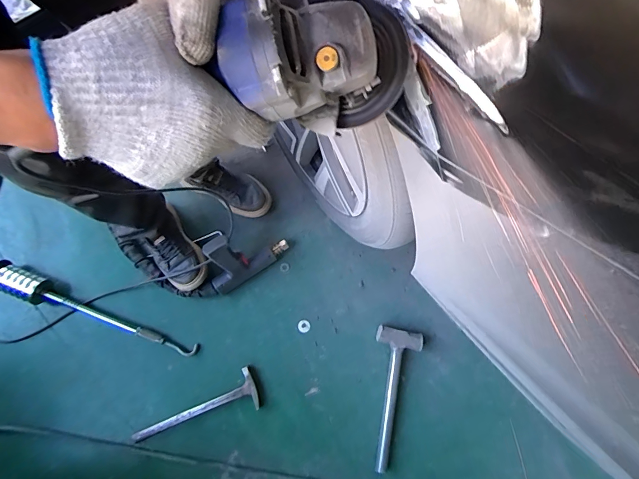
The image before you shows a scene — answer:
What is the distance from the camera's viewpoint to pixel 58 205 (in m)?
1.021

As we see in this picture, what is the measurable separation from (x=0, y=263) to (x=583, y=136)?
1.129 metres

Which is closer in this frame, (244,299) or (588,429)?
(588,429)

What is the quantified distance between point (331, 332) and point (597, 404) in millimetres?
593

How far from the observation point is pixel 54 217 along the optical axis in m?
1.009

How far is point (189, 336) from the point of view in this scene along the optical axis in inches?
36.10

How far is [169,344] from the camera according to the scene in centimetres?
89.6

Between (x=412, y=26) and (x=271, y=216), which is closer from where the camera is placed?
(x=412, y=26)

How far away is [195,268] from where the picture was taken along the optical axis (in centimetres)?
90.6

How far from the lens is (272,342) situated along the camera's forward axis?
0.913 metres

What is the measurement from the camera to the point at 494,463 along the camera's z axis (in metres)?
0.793

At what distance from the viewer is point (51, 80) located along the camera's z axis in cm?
19.4

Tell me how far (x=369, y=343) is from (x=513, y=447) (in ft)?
1.213

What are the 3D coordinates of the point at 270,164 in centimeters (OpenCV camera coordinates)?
(-13.3, -20.5, 101.9)

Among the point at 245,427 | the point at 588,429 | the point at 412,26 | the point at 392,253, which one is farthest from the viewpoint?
the point at 392,253

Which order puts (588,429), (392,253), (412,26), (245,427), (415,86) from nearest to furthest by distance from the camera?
(412,26), (415,86), (588,429), (245,427), (392,253)

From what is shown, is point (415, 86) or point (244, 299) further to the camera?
point (244, 299)

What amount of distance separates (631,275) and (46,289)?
3.677 ft

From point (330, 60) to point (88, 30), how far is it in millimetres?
137

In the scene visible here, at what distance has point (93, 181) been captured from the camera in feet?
1.705

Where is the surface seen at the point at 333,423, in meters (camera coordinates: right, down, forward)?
(0.033, 0.428, 0.866)

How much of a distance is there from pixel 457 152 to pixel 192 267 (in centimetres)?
74.3

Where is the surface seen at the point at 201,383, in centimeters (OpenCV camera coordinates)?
(-28.1, 34.3, 88.8)
